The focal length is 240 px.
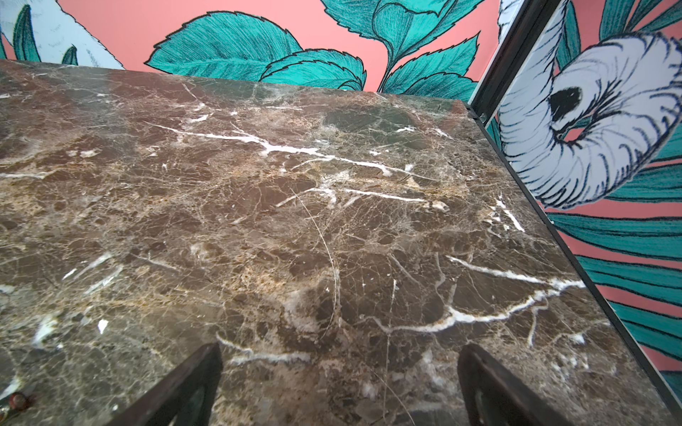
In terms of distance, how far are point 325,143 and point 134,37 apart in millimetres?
327

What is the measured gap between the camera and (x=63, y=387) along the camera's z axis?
0.130m

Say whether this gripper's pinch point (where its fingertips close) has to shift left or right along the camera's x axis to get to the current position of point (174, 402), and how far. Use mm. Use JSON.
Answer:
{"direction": "left", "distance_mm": 45}

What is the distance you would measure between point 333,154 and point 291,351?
19.1 centimetres

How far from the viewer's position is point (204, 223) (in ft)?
0.657

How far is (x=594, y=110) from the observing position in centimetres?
26.8

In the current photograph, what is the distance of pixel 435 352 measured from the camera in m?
0.160

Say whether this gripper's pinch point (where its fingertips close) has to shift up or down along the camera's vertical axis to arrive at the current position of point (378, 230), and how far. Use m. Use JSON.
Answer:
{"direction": "up", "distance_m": 0.042}

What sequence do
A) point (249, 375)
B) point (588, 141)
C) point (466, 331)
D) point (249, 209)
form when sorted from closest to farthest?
1. point (249, 375)
2. point (466, 331)
3. point (249, 209)
4. point (588, 141)

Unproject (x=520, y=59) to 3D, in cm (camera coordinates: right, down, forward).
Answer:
(26.9, -22.3, 35.2)

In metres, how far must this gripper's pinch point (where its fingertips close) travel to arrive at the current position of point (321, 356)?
0.065

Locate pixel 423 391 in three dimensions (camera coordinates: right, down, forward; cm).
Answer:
(5.2, 9.8, 14.6)

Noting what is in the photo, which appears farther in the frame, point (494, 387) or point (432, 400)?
point (432, 400)

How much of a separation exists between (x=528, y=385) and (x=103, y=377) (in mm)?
257

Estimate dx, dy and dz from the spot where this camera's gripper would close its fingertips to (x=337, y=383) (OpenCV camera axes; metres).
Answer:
(0.000, 0.041, 0.050)

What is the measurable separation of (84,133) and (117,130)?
0.094ft

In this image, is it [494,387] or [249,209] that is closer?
[494,387]

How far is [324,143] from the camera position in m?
0.280

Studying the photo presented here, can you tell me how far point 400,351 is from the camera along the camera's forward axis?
0.517 feet

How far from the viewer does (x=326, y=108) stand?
0.327 meters

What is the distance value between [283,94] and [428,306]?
0.314 metres

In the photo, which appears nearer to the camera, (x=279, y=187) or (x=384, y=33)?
(x=279, y=187)

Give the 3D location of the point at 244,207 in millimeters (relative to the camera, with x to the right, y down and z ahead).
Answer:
(-84, -11, 214)

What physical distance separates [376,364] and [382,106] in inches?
12.19

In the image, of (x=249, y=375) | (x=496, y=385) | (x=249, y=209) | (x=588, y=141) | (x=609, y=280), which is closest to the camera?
(x=496, y=385)

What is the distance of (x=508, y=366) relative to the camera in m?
0.159

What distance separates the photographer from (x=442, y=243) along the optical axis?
213 millimetres
